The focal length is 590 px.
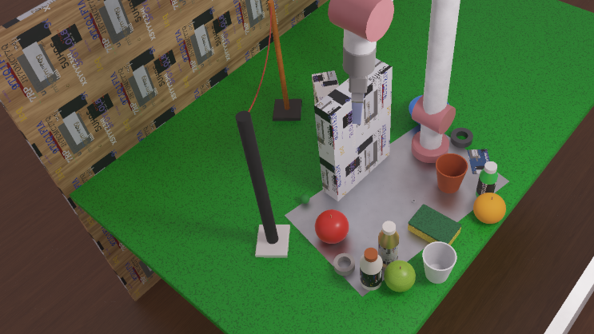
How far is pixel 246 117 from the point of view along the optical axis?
112.5 cm

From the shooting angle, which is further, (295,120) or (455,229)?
(295,120)

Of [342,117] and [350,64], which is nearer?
[350,64]

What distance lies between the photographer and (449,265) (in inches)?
52.90

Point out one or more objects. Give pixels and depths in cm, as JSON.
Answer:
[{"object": "bottle", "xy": [371, 269], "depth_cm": 129.0}, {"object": "cup", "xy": [450, 168], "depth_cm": 152.4}]

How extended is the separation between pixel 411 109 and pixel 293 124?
348 mm

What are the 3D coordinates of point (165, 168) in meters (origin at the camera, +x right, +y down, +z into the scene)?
(-0.372, 0.003, 1.667)

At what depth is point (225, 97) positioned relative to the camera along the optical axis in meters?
1.834

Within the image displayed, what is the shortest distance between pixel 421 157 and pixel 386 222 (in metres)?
0.336

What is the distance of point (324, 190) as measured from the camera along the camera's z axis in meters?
1.551

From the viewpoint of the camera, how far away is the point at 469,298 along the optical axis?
6.500 feet

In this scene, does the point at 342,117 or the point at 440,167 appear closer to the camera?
the point at 342,117

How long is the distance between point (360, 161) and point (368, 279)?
1.078 ft

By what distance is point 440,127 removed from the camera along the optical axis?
1.467 metres

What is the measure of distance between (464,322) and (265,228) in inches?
35.62

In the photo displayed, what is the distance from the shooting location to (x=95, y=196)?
64.04 inches

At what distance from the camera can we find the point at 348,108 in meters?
1.326

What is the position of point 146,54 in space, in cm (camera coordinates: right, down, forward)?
(-40.8, -30.5, 160.7)
